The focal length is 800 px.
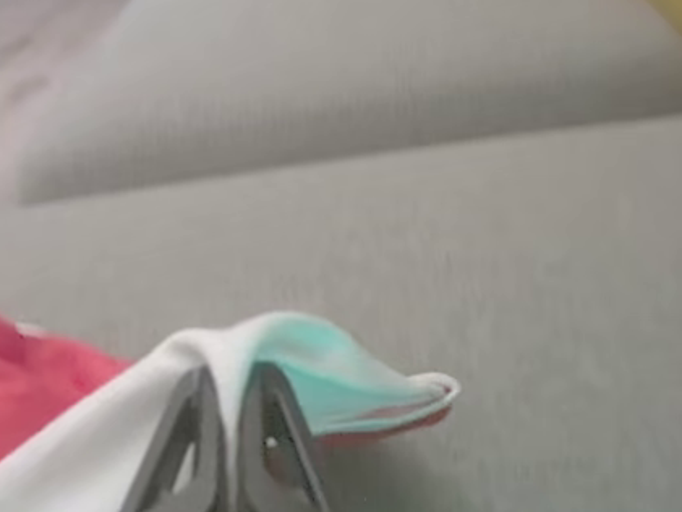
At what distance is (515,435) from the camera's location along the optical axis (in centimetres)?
22.7

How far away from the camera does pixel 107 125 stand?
640mm

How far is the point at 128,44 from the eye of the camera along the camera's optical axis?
0.78m

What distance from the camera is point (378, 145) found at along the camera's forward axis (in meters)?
0.61

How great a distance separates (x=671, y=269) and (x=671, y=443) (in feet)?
0.28

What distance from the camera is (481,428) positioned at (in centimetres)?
23.0

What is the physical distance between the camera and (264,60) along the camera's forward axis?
66.8cm

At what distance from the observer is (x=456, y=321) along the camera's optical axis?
276 mm

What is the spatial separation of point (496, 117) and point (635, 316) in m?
0.36

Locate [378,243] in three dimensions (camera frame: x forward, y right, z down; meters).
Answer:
(0.329, 0.014, -0.005)

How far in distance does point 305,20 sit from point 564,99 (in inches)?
9.37

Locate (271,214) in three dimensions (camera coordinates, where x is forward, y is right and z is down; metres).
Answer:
(0.371, -0.033, -0.019)

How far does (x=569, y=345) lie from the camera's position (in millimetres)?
259

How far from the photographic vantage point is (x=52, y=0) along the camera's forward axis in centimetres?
303.9

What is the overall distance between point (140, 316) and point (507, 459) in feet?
0.49

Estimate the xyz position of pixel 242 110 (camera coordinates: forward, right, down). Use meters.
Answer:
(0.627, -0.078, -0.112)
